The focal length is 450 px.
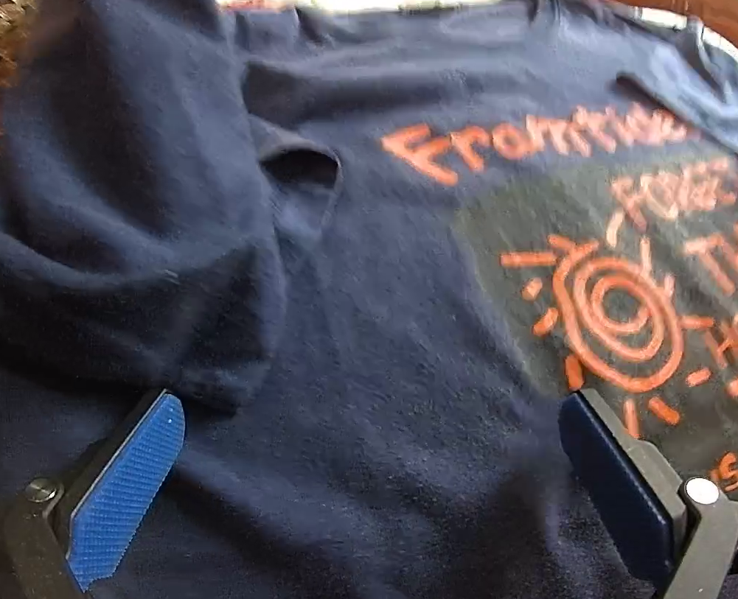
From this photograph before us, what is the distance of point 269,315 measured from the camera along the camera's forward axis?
0.120 metres

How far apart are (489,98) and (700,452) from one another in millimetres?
181

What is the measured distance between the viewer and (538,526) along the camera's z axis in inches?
3.93

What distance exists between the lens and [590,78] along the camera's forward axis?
0.741 feet

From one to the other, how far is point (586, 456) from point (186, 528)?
3.93 inches

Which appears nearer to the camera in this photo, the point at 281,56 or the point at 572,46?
the point at 281,56

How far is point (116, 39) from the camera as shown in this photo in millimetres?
85

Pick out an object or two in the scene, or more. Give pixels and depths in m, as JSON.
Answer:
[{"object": "navy T-shirt", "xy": [381, 290], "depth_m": 0.141}]

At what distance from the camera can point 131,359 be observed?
9.6 centimetres

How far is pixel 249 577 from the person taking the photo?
3.69 inches

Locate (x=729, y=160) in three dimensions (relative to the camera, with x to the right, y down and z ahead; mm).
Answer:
(204, -74, 189)

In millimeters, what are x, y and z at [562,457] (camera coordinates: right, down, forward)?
(52, 43, 110)

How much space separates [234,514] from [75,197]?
8.6 centimetres

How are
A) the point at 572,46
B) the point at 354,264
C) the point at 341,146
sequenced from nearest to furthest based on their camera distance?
the point at 354,264, the point at 341,146, the point at 572,46

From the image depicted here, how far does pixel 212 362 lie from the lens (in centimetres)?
11.3

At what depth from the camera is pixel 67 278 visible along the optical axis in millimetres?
82

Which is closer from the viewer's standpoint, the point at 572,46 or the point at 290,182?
the point at 290,182

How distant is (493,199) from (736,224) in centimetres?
12.6
